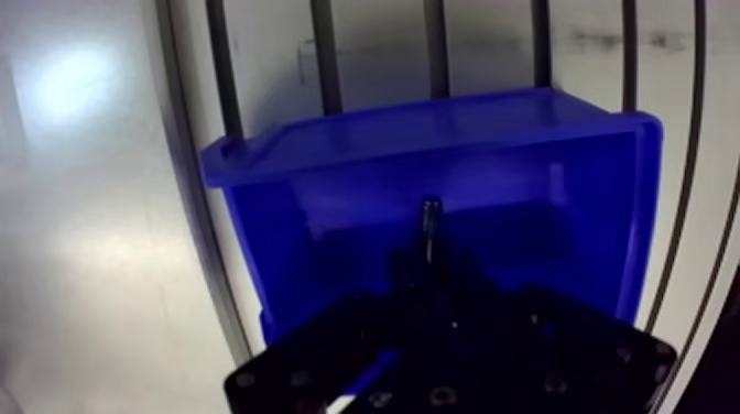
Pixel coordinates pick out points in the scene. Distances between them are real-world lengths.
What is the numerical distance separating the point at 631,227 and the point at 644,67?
0.320 feet

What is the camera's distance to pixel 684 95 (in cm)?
16.9

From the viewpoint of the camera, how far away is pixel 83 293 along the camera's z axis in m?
0.24

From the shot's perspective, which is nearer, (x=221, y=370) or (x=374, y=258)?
(x=374, y=258)

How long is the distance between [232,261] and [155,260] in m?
0.04

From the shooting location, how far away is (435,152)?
0.12 meters

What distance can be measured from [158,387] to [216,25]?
0.818 ft

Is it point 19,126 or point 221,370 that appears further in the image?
point 221,370

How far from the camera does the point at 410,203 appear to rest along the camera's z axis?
20.4cm

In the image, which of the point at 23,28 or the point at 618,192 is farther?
the point at 23,28

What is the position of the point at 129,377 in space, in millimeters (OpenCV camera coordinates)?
(-170, 125, 269)

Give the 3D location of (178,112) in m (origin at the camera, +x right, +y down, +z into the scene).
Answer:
(-0.086, -0.048, 0.191)

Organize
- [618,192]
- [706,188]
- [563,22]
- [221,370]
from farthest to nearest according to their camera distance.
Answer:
[221,370]
[706,188]
[563,22]
[618,192]

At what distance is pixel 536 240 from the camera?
0.21 metres

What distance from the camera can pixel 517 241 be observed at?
20.7 cm

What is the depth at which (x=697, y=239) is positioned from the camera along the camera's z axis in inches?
7.96

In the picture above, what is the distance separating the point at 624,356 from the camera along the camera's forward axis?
9.5 cm

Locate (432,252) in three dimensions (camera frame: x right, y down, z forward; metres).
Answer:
(0.031, 0.017, 0.168)

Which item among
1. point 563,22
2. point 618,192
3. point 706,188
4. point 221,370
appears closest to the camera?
point 618,192

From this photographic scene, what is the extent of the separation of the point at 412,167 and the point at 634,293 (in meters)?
0.11

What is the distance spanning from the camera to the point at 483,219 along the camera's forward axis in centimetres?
20.4

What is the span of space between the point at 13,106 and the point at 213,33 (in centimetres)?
13.7

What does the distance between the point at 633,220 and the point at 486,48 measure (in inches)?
3.86
